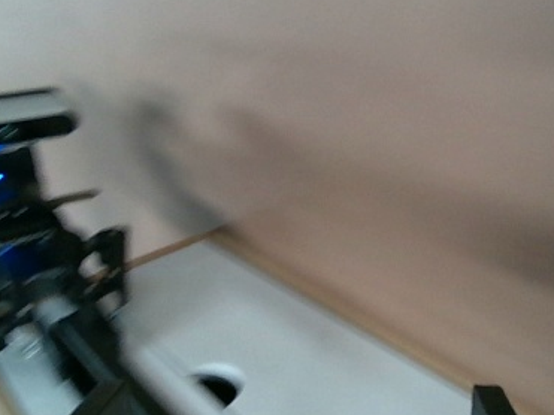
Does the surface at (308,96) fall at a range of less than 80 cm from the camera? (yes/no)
Yes
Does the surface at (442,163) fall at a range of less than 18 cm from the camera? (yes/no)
No
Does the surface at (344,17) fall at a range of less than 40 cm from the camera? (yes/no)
Yes
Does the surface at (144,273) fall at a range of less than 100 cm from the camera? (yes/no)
Yes
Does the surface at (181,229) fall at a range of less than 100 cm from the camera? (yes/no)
Yes
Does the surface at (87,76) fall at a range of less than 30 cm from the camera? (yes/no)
No
